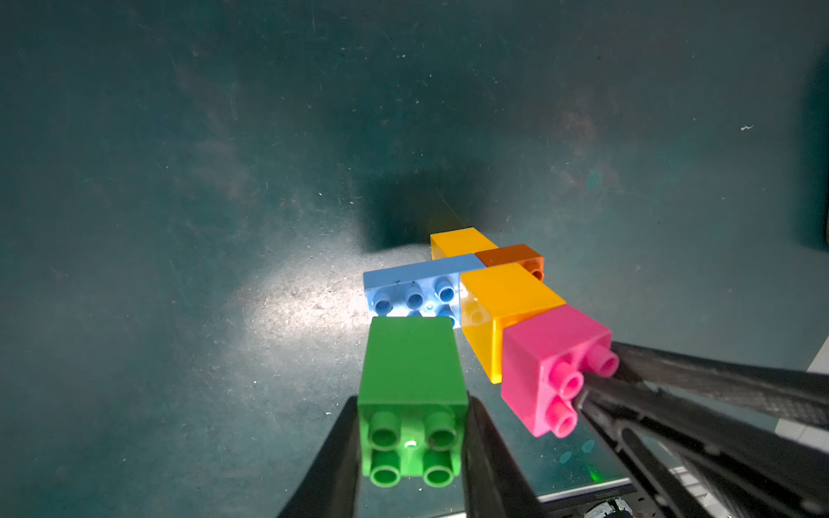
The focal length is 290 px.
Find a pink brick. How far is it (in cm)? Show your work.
Location: (557, 346)
Endpoints: (515, 412), (585, 315)
Size in the image = sqrt((585 - 515)**2 + (412 - 315)**2) = 120 px
Physical size ~ 4.3 cm
Distance from the camera = focal length * physical size / size in the image = 290 * 4.3 / 120 = 10.4 cm
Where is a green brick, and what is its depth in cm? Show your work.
Location: (412, 402)
Endpoints: (357, 401), (467, 401)
Size in the image = 467 - 357 = 110 px
Physical size ~ 3.1 cm
Distance from the camera = focal length * physical size / size in the image = 290 * 3.1 / 110 = 8.2 cm
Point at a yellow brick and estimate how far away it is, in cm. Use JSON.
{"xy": [505, 295], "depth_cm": 12.2}
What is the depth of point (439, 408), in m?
0.082
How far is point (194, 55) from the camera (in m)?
0.141
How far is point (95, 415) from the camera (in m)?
0.191
